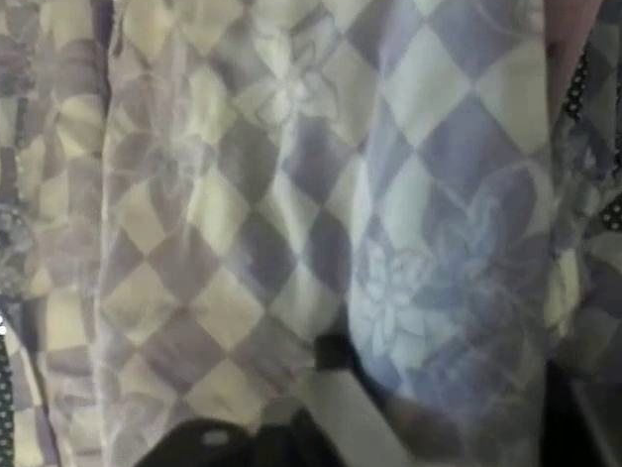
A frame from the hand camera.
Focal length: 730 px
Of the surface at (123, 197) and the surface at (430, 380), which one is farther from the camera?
The surface at (123, 197) is the more distant one.
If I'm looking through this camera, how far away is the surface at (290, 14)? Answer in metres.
The depth is 0.151 m.
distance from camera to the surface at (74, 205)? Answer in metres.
I'd say 0.181 m.
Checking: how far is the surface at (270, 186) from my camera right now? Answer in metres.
Around 0.146 m.
